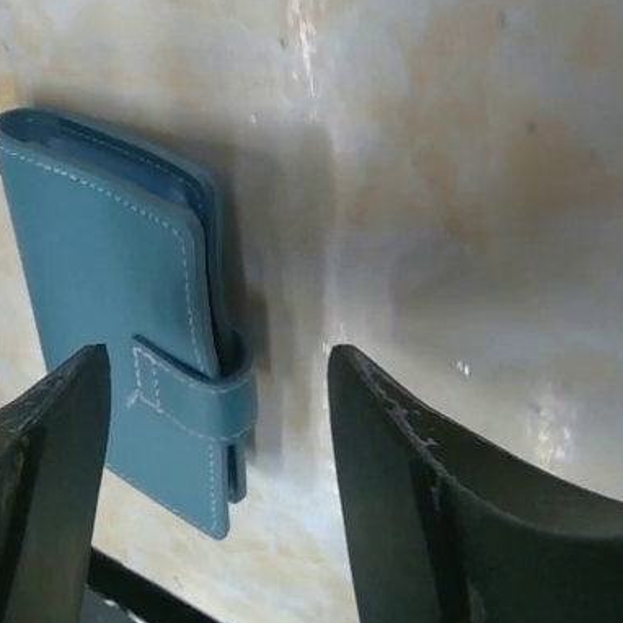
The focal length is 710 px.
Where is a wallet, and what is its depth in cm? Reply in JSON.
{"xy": [114, 209], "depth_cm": 15.4}
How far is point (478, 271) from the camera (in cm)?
13.4
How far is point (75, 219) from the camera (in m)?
0.166
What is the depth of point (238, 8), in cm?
13.7
